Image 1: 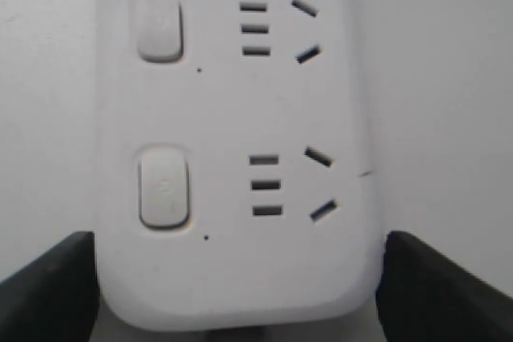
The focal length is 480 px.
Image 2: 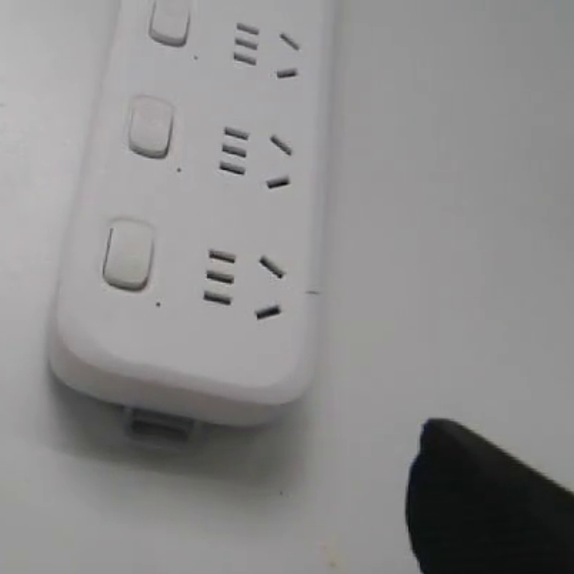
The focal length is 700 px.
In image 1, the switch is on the left.
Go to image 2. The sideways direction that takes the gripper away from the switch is right.
